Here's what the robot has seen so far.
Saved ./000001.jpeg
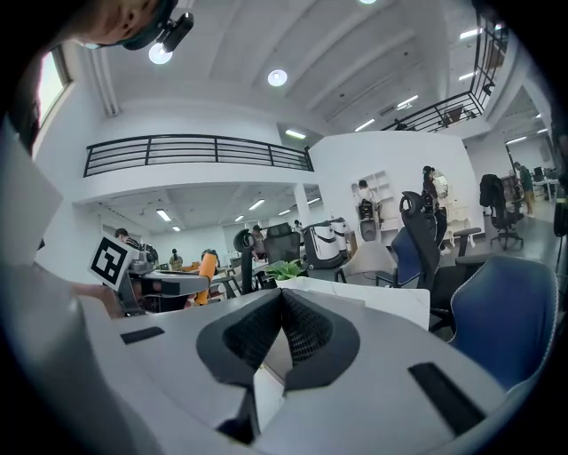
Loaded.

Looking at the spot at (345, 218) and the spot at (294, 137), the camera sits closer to the spot at (345, 218).
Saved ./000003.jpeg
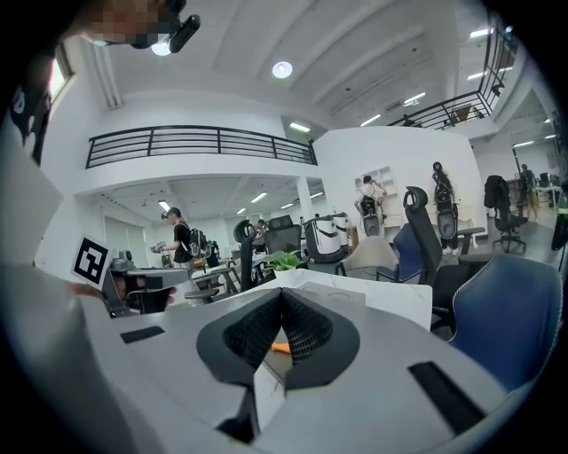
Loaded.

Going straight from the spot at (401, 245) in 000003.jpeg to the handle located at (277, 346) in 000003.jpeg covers 4.8 feet.
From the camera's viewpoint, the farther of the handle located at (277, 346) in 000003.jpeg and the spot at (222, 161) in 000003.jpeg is the spot at (222, 161) in 000003.jpeg.
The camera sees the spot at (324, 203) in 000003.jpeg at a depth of 19.3 feet.
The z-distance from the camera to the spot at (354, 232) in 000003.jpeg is 9.7 feet.
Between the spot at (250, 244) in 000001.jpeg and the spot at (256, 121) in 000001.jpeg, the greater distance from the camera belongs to the spot at (256, 121) in 000001.jpeg.
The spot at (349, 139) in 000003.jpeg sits 10.1 feet from the camera.
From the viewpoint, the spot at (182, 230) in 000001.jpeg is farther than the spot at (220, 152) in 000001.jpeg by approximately 9.3 feet.
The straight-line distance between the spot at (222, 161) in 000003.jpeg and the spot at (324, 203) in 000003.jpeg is 15.1 feet.
